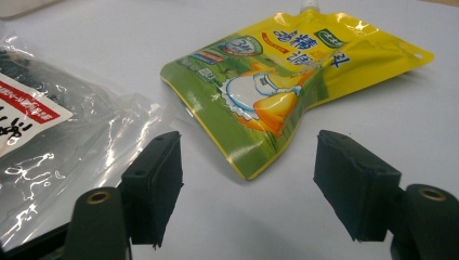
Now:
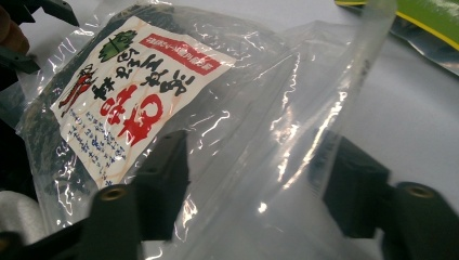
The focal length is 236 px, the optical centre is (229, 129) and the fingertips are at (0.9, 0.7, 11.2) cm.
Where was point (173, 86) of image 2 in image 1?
[9, 131]
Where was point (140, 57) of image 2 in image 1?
out of view
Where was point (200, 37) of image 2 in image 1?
[46, 92]
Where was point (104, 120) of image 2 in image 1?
out of view
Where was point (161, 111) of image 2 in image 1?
out of view
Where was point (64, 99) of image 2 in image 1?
out of view
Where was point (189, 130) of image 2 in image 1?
[15, 168]
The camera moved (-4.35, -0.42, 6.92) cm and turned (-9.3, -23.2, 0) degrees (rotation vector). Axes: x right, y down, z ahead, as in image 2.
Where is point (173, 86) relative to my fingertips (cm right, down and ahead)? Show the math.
Same point in image 1: (9, 131)
Lens distortion: small, but there's too little parallax to triangulate reliably
Depth ~ 13.2 cm
Right of the camera = (x - centre x) * depth / focal length = (173 - 229) * 13.2 / 236 = -3.1 cm
Down from the camera = (y - centre y) * depth / focal length = (86 - 129) * 13.2 / 236 = -2.4 cm
From the fingertips = (right, down, depth) - fingertips = (-3.1, -2.4, 13.2) - (0.9, 0.7, 11.2) = (-4.0, -3.1, 2.0) cm
Is that point where the fingertips would close? no
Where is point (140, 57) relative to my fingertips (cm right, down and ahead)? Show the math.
Same point in image 1: out of view, so can't triangulate
Depth ~ 15.7 cm
Right of the camera = (x - centre x) * depth / focal length = (140 - 229) * 15.7 / 236 = -5.9 cm
Down from the camera = (y - centre y) * depth / focal length = (57 - 129) * 15.7 / 236 = -4.8 cm
From the fingertips = (right, down, depth) - fingertips = (-5.9, -4.8, 15.7) - (0.9, 0.7, 11.2) = (-6.8, -5.5, 4.5) cm
Is that point where the fingertips would close? no
